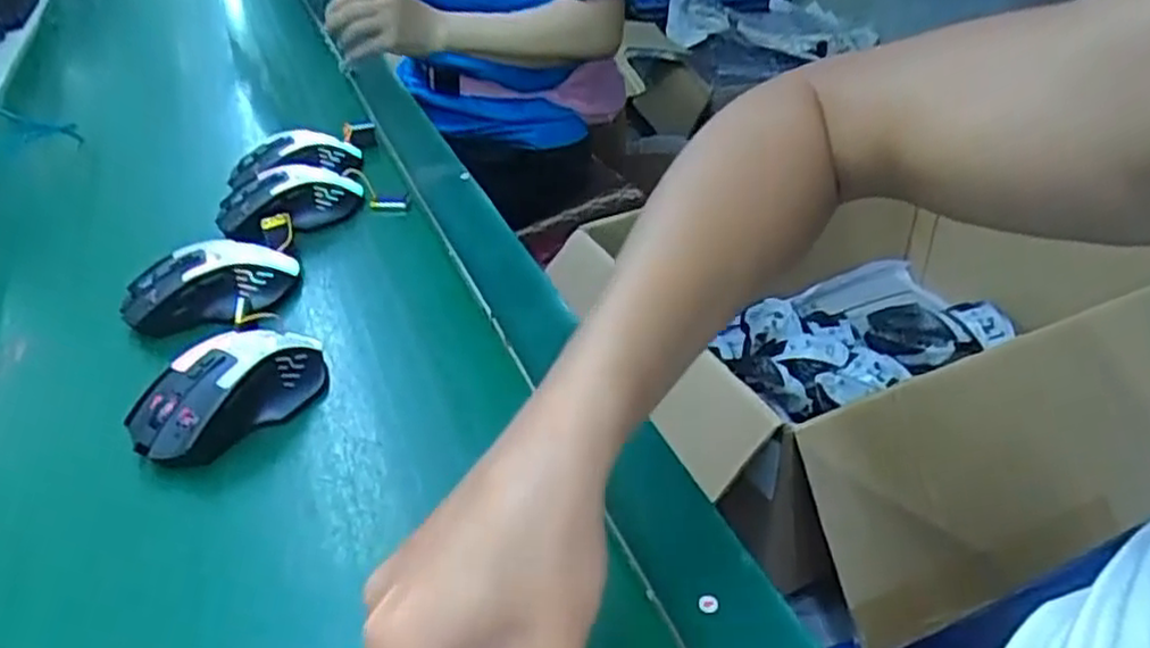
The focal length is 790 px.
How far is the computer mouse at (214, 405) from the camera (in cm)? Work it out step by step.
Edges: (132, 441), (319, 341)
True size: about 12.5 cm
Size in pixels = sqrt((319 - 132)^2 + (441 - 341)^2) = 212 px
Distance from the camera = focal length * true size / size in pixels = 790 * 12.5 / 212 = 46.6 cm
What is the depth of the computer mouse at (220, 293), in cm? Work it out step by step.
Edges: (122, 301), (300, 265)
True size: about 12.9 cm
Size in pixels = sqrt((300 - 122)^2 + (301 - 265)^2) = 182 px
Distance from the camera = focal length * true size / size in pixels = 790 * 12.9 / 182 = 56.0 cm
